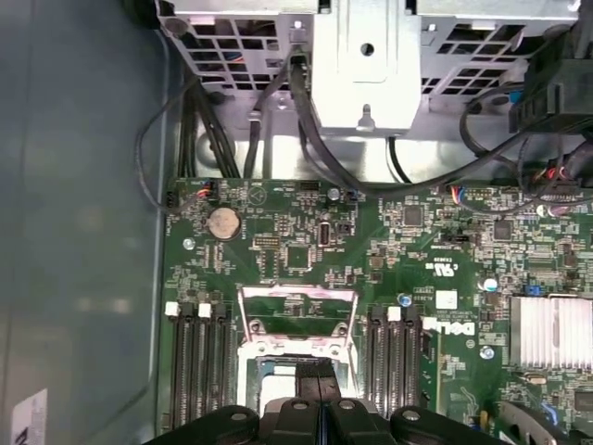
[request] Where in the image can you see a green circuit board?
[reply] (x=306, y=241)
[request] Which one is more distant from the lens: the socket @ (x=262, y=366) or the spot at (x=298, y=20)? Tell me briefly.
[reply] Comparing the spot at (x=298, y=20) and the socket @ (x=262, y=366), the more distant object is the socket @ (x=262, y=366).
